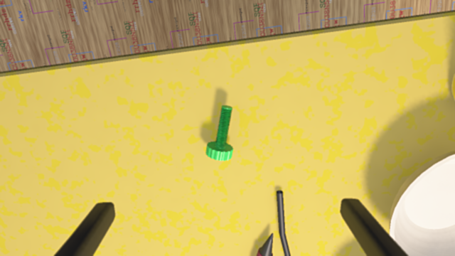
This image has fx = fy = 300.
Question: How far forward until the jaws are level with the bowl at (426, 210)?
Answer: 11 cm ahead.

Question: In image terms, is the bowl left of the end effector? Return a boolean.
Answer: False

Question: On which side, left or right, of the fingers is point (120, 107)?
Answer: Confirmed: left.

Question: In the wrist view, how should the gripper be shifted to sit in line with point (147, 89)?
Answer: 5 cm left and 2 cm up, then it's aligned.

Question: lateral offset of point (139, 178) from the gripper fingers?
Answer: 7 cm left or so.

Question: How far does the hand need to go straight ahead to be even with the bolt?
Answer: Roughly 10 cm ahead of the tips.

